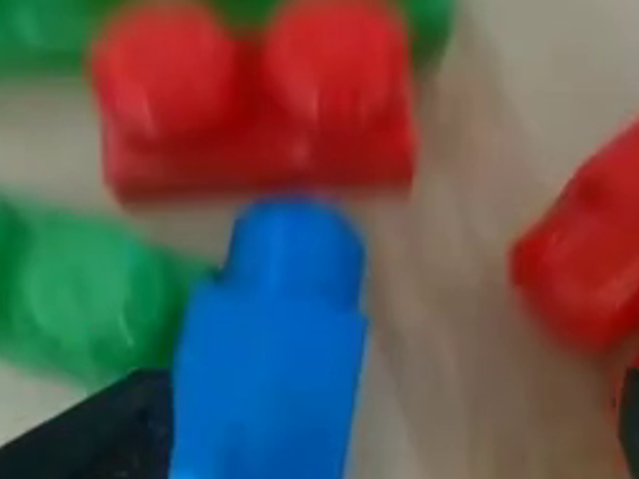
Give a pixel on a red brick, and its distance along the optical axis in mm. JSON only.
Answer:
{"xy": [255, 87], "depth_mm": 156}

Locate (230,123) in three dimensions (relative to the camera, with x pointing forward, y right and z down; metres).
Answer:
(0.156, -0.017, -0.022)

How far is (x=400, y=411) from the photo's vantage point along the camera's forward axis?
166 millimetres

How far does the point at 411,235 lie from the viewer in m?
0.177

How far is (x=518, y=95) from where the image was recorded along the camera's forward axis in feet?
0.609

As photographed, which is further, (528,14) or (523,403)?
(528,14)

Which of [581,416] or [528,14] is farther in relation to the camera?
[528,14]

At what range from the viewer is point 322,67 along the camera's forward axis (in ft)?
0.489

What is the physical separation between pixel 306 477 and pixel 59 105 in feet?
0.342

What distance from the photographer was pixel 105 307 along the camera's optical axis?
5.37 inches

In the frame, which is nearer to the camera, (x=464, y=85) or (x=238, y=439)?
(x=238, y=439)

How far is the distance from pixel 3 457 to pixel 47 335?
0.061 meters

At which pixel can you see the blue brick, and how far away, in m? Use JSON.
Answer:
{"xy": [271, 368], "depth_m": 0.137}

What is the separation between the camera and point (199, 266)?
6.16 inches

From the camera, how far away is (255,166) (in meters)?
0.159

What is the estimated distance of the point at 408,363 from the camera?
16.9cm

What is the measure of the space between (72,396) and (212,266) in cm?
4.1

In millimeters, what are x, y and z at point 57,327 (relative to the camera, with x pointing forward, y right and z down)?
(136, -43, 15)

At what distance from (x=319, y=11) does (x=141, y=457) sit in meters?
0.092
